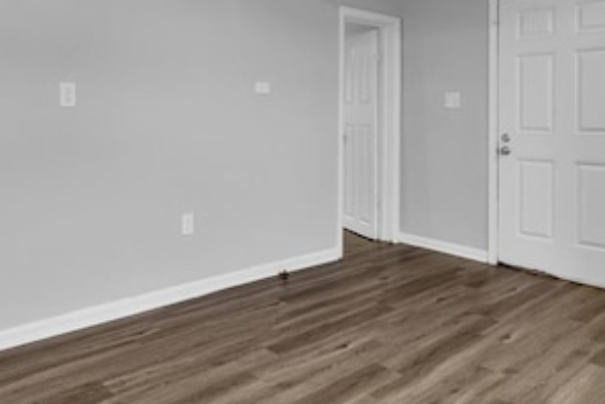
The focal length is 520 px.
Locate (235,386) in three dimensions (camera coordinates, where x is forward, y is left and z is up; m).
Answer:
(2.42, 0.31, -0.78)

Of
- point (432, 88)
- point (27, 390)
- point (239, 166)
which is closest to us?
point (27, 390)

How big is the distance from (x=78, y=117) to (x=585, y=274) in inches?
139

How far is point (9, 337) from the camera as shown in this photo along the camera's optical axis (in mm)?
2674

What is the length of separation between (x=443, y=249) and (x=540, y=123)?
52.7 inches

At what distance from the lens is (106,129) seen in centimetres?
288

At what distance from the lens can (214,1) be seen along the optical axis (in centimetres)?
328

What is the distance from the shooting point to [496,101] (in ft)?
13.7

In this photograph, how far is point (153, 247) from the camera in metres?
3.21

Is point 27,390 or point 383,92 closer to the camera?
point 27,390

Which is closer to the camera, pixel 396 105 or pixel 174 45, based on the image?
pixel 174 45

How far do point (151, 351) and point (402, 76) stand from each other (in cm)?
324

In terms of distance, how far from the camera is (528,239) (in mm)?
4202

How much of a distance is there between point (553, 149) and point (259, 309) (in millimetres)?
2409

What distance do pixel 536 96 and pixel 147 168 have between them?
2.86 meters

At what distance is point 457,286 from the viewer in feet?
12.6

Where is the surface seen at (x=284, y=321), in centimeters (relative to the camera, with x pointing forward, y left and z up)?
(314, 12, -65)

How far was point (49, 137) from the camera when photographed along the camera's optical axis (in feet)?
8.73

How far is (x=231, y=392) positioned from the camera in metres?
2.37

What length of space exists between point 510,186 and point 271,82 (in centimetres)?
202

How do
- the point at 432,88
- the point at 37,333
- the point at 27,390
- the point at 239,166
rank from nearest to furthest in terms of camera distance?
the point at 27,390
the point at 37,333
the point at 239,166
the point at 432,88

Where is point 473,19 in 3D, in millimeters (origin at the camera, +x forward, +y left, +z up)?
(4213, -1380, 1501)

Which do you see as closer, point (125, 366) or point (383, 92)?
point (125, 366)
